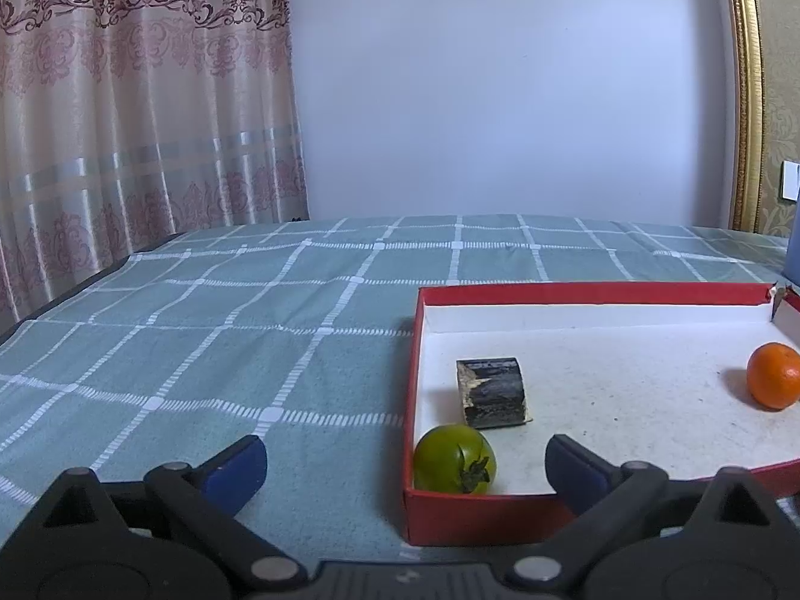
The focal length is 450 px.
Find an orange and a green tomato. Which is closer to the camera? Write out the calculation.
Orange: pixel (775, 367), depth ≈ 19.9 cm
Green tomato: pixel (454, 460), depth ≈ 16.2 cm
Compare the depths: 16.2 < 19.9
Closer to the camera: green tomato
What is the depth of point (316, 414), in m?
0.241
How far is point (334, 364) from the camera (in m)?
0.288
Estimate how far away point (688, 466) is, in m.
0.180
